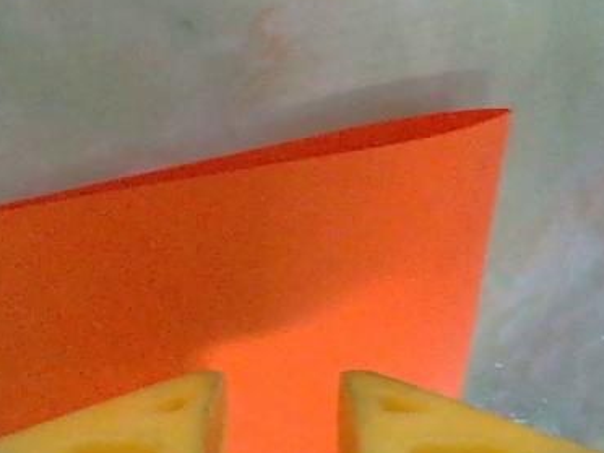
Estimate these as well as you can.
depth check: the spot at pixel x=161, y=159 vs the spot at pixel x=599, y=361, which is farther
spot at pixel x=599, y=361
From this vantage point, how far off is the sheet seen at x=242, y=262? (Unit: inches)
3.9
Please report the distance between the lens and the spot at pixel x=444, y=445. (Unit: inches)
2.9
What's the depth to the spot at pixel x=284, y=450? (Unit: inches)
4.8
